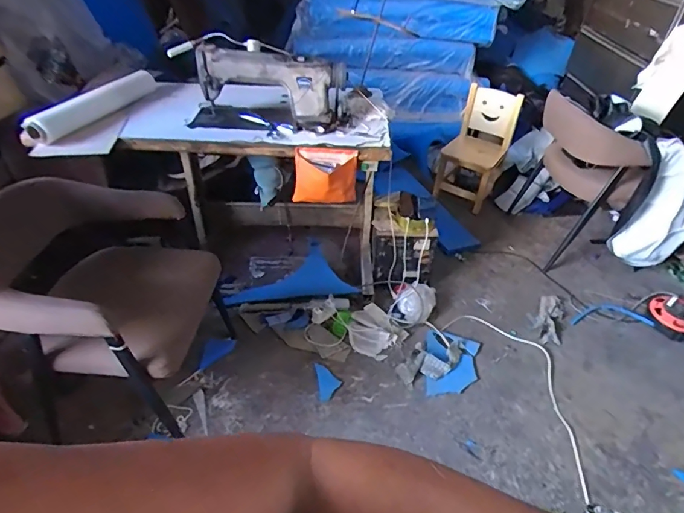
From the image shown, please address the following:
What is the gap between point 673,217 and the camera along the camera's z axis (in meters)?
1.97

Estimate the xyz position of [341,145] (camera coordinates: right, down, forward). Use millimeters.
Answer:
(-2, -375, 1485)

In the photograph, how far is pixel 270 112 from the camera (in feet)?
6.00

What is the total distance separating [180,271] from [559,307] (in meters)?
1.65

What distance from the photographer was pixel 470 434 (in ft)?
5.07

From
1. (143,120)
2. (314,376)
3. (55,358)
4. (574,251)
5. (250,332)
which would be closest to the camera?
(55,358)

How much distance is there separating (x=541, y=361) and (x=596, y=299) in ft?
1.95

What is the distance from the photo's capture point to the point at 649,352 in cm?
181.8

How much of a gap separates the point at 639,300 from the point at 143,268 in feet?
6.99

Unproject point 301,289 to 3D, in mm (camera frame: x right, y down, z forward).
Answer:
(-182, 151, 1974)

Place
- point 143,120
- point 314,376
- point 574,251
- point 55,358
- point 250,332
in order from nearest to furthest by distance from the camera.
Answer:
1. point 55,358
2. point 143,120
3. point 314,376
4. point 250,332
5. point 574,251

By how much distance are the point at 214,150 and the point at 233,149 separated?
0.07m

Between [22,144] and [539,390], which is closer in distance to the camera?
[22,144]

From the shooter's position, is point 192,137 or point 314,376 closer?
point 192,137

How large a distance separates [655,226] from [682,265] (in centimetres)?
45.6

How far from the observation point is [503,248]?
230.6cm

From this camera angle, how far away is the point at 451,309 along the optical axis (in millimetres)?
1980

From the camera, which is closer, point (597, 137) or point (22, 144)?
point (22, 144)

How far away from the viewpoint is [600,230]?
8.332ft

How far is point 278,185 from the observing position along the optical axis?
1.62m

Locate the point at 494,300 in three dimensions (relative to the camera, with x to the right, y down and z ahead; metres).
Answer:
(0.716, 0.209, 2.067)

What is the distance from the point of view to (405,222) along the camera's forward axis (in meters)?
1.87

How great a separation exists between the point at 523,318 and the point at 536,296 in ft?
0.60
